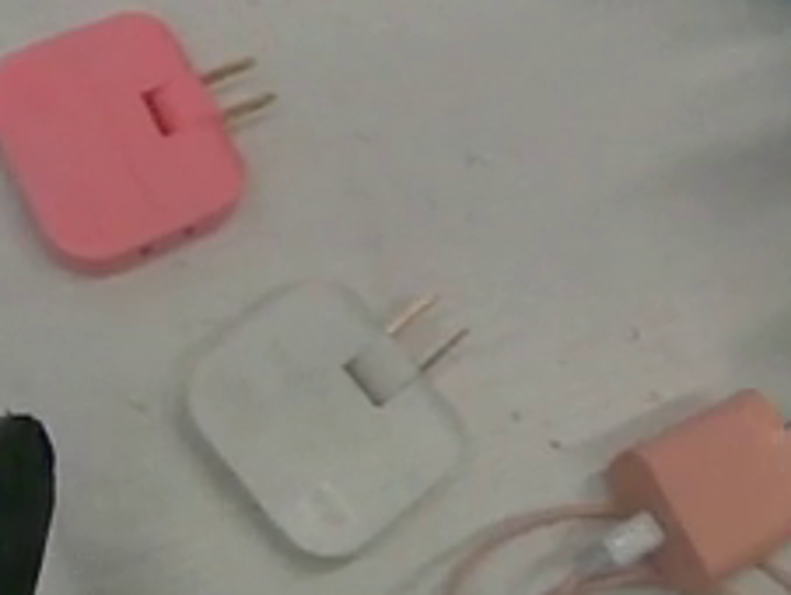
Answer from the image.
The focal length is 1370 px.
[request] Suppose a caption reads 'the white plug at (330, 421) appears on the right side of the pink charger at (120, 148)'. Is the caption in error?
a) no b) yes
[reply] a
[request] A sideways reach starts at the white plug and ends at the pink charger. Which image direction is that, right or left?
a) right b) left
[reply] b
